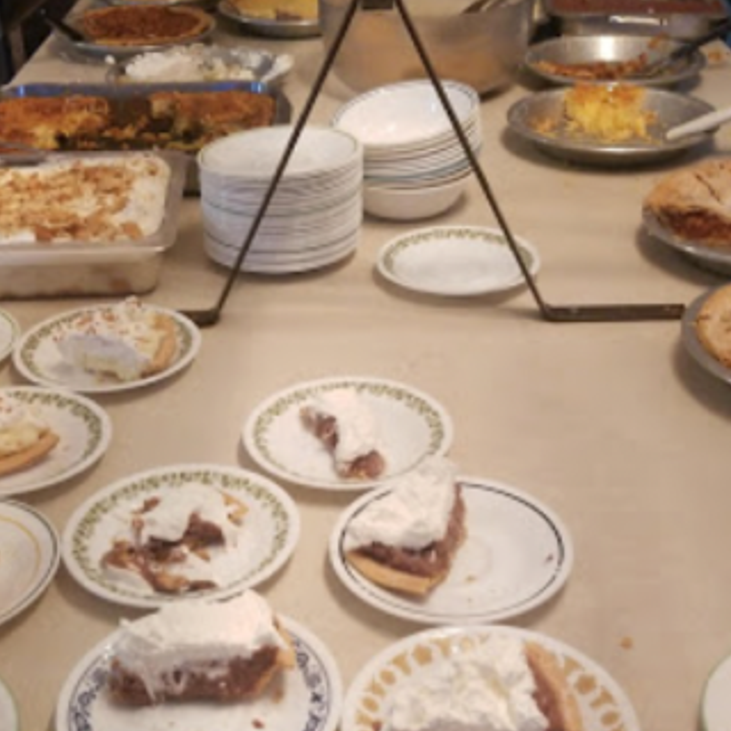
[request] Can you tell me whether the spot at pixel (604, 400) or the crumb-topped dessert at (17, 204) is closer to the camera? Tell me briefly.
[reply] The spot at pixel (604, 400) sits closer.
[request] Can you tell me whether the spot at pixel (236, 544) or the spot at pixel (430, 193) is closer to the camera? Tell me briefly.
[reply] The spot at pixel (236, 544) sits closer.
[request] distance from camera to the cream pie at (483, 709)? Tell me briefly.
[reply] Maybe 1.11 metres.
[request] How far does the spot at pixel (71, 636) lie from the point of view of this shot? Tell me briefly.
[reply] I'd estimate 1.23 metres.
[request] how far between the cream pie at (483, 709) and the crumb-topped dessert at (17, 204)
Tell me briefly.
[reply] Just about 0.73 metres.
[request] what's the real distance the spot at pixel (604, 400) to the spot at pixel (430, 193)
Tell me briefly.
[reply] 0.34 metres
